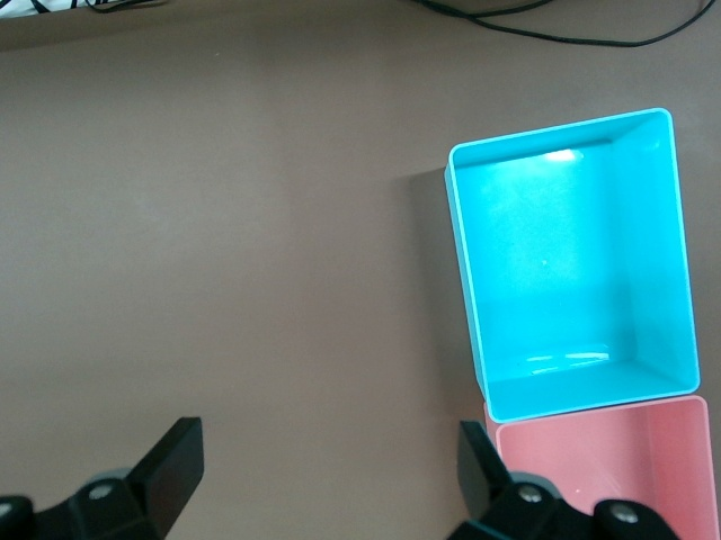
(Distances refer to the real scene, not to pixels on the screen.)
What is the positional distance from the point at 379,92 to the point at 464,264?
0.253 m

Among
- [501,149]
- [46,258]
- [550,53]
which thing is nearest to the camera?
[501,149]

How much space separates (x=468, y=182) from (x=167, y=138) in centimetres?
40.3

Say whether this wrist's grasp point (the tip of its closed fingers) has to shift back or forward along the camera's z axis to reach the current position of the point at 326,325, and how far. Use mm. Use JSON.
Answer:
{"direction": "forward", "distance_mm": 430}

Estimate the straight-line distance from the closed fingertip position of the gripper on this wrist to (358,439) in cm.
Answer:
47.5

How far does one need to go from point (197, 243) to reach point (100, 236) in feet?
0.445

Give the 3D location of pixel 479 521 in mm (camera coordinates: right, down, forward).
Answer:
(25, 54, 93)

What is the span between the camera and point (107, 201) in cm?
58.9

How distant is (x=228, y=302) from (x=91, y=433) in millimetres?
279

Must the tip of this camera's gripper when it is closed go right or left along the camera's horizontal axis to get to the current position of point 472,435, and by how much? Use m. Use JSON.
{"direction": "right", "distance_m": 0.044}

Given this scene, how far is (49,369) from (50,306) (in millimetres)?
90

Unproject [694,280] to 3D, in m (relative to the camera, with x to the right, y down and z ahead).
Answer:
(0.438, 0.012, 0.571)

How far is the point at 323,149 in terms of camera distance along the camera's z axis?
1.879ft

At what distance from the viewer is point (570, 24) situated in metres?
0.549

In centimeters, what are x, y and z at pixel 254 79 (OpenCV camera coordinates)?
(-14.3, -25.3, 56.8)

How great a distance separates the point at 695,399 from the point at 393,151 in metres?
0.463

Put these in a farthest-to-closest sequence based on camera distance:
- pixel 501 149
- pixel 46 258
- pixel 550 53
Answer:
pixel 46 258
pixel 550 53
pixel 501 149

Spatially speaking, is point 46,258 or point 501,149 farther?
point 46,258

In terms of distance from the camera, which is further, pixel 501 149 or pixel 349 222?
pixel 349 222

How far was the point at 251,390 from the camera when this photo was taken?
60.4 cm

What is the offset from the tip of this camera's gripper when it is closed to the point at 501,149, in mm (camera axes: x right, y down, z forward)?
(172, -203, 343)

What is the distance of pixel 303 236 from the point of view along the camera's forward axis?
58.4cm

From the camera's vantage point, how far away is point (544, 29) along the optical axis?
1.806 ft

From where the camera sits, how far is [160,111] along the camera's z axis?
1.889 ft

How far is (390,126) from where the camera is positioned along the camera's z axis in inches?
22.34

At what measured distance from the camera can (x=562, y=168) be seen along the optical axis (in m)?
0.564
